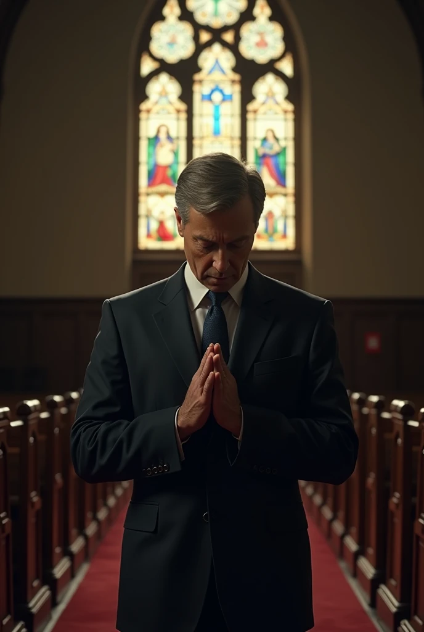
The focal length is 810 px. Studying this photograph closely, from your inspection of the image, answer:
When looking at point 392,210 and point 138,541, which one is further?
point 392,210

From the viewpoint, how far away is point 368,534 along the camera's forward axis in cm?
543

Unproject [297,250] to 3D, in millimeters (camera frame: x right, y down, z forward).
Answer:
(1288, -974, 12203)

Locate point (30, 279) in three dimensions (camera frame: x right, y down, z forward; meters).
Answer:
(-2.60, -0.52, 11.66)

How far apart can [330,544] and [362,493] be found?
3.41 feet

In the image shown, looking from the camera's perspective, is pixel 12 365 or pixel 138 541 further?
pixel 12 365

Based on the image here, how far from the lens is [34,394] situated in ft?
35.0

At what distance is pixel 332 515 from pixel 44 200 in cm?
691

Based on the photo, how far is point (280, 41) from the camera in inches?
489

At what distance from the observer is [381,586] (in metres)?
4.69

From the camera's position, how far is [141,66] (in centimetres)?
1241

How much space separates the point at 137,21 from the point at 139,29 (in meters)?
0.22

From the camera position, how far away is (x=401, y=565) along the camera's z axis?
4297mm

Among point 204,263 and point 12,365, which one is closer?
point 204,263

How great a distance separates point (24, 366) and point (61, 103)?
12.6 feet

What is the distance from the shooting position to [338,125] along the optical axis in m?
11.9

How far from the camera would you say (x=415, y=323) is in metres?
11.7

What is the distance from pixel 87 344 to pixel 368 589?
24.3 ft

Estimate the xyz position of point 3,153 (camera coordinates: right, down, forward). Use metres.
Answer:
(-3.00, -2.34, 11.71)

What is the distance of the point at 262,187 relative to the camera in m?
1.73

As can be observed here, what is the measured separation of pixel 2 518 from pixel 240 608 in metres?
2.33
